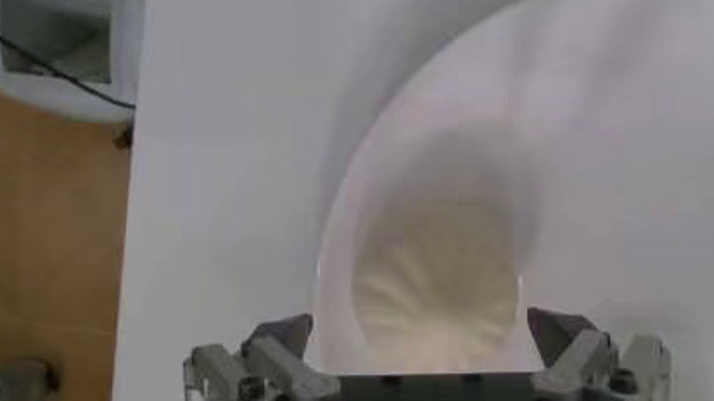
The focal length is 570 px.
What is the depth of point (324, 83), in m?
0.296
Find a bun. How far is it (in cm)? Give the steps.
Pixel: (438, 280)
Opposite edges: (353, 287), (516, 287)
Size in the image = 516 - 353 = 163 px
Physical size ≈ 7.5 cm
Depth = focal length * physical size / size in the image = 570 * 7.5 / 163 = 26.2 cm
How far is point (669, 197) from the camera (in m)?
0.284
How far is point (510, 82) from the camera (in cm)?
27.4
